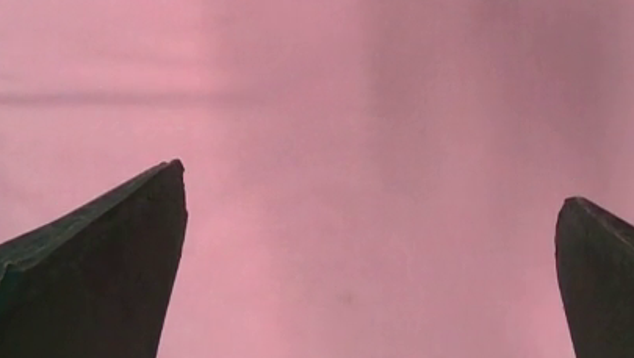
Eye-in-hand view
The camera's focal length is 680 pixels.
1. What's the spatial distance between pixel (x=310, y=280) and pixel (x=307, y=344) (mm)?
27
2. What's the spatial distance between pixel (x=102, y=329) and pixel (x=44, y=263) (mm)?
16
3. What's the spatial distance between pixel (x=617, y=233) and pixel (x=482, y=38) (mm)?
124
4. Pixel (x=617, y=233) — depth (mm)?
112
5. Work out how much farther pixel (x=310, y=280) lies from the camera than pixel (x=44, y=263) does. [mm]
167
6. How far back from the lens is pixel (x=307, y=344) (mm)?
277
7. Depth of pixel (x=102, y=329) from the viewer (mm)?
113
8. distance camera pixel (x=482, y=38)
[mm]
222
